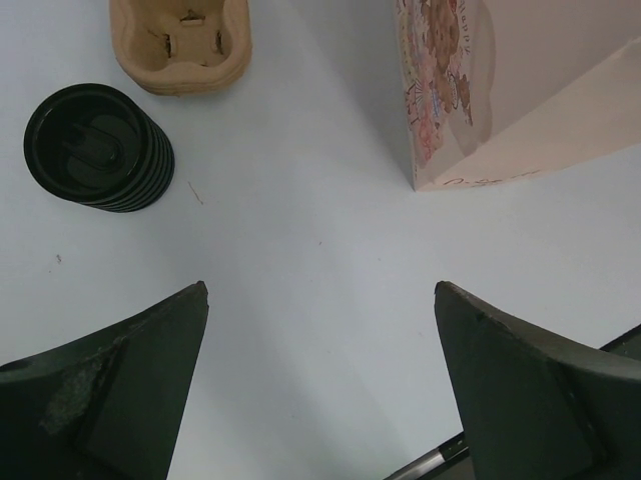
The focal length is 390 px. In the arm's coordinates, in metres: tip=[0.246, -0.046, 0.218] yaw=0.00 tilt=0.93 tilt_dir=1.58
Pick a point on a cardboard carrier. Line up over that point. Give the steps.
Cardboard carrier: at (180, 45)
Going straight down, the gripper lands at: (324, 274)
Error right in the image: about -0.126 m
Error up in the image: about 0.204 m
Image right, in the arm's axes = (cos(yaw), sin(yaw)) = (cos(0.00), sin(0.00)) = (1.000, 0.000)
Image up, in the arm's axes = (-sin(yaw), cos(yaw)) = (0.000, 1.000)
Move = error right * image right + error up * image up = -0.126 * (1.000, 0.000) + 0.204 * (0.000, 1.000) = (-0.126, 0.204) m
Target = tip + move = (0.246, -0.046) + (-0.126, 0.204) = (0.120, 0.158) m
Distance to move = sqrt((-0.126)^2 + 0.204^2) = 0.240 m
Lined up to begin with (within 0.02 m)? 0.240 >= 0.02, so no
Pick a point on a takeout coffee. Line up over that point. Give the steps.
Takeout coffee: at (98, 148)
Going straight down, the gripper lands at: (324, 274)
Error right in the image: about -0.175 m
Error up in the image: about 0.100 m
Image right, in the arm's axes = (cos(yaw), sin(yaw)) = (cos(0.00), sin(0.00)) = (1.000, 0.000)
Image up, in the arm's axes = (-sin(yaw), cos(yaw)) = (0.000, 1.000)
Move = error right * image right + error up * image up = -0.175 * (1.000, 0.000) + 0.100 * (0.000, 1.000) = (-0.175, 0.100) m
Target = tip + move = (0.246, -0.046) + (-0.175, 0.100) = (0.071, 0.054) m
Distance to move = sqrt((-0.175)^2 + 0.100^2) = 0.202 m
Lined up to begin with (within 0.02 m)? 0.202 >= 0.02, so no
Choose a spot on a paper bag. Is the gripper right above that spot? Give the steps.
Paper bag: at (521, 90)
Going straight down, the gripper lands at: (324, 274)
Error right in the image: about 0.081 m
Error up in the image: about 0.078 m
Image right, in the arm's axes = (cos(yaw), sin(yaw)) = (cos(0.00), sin(0.00)) = (1.000, 0.000)
Image up, in the arm's axes = (-sin(yaw), cos(yaw)) = (0.000, 1.000)
Move = error right * image right + error up * image up = 0.081 * (1.000, 0.000) + 0.078 * (0.000, 1.000) = (0.081, 0.078) m
Target = tip + move = (0.246, -0.046) + (0.081, 0.078) = (0.327, 0.032) m
Distance to move = sqrt(0.081^2 + 0.078^2) = 0.112 m
Lined up (within 0.02 m)? 0.112 >= 0.02, so no
